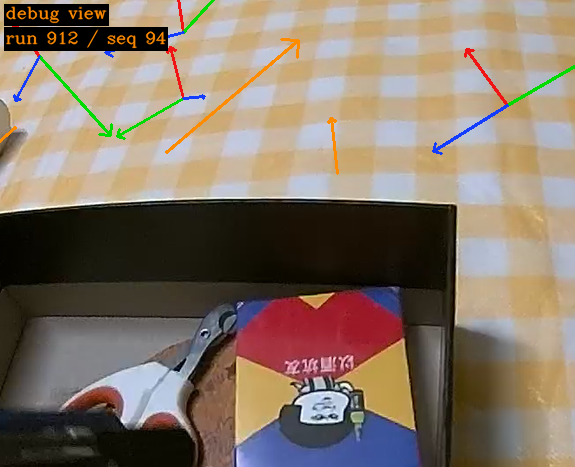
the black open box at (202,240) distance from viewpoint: 23.4 centimeters.
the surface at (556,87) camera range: 32.4 centimeters.
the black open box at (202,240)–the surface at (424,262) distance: 7.9 centimeters.
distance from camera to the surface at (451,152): 30.5 centimeters.
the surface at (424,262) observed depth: 22.0 centimeters.
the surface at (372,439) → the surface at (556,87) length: 22.6 centimeters.
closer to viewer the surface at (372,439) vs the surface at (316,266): The surface at (372,439).
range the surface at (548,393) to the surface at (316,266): 9.7 centimeters.
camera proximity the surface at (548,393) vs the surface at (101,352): The surface at (548,393).
